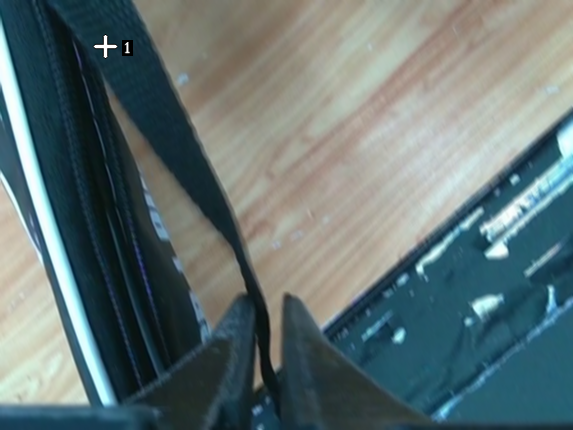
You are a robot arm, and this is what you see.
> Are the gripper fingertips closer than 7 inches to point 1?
Yes
